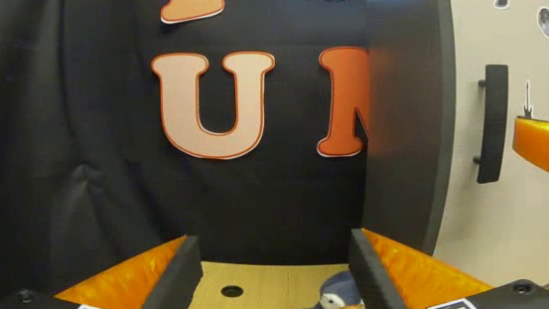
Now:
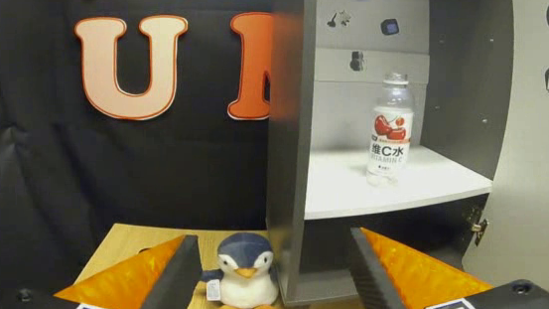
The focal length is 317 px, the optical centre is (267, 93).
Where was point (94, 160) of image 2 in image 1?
[174, 199]
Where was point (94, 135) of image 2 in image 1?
[174, 174]
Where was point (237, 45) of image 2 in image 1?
[326, 81]
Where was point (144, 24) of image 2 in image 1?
[228, 60]
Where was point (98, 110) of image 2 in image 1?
[179, 149]
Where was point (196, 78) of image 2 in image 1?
[284, 116]
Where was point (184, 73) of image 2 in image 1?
[271, 110]
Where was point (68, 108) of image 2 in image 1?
[144, 146]
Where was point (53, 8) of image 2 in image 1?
[124, 42]
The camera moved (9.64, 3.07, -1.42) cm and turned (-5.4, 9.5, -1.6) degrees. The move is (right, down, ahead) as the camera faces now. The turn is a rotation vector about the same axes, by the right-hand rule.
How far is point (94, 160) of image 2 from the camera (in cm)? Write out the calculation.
In image 1: (174, 199)
Lens distortion: too large to triangulate
Estimated depth ~ 79.0 cm
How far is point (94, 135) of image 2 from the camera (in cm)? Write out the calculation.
In image 1: (174, 174)
Lens distortion: too large to triangulate
Estimated depth ~ 78.6 cm
